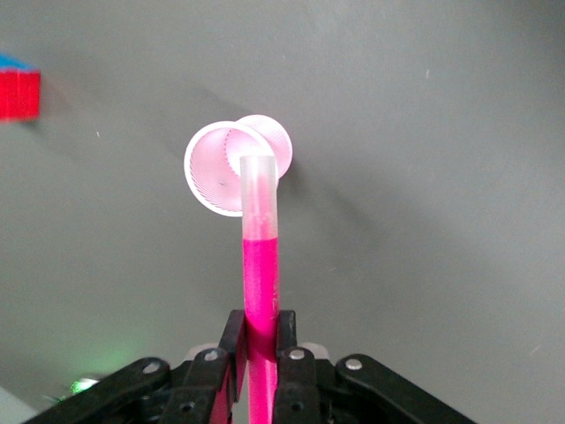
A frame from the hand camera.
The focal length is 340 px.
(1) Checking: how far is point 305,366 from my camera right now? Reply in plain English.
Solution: The z-distance from the camera to point 305,366 is 11.1 cm.
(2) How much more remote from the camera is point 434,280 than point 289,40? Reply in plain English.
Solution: Measured from the camera, point 434,280 sits behind point 289,40 by 6.9 cm.
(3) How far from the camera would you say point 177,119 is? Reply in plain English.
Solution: From the viewpoint of this photo, point 177,119 is 40.7 cm away.
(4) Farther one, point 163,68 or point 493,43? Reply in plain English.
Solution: Of the pair point 163,68 and point 493,43, the one farther out is point 163,68.
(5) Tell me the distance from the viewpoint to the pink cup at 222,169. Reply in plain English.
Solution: In this image, the depth of the pink cup at 222,169 is roughly 39.1 cm.
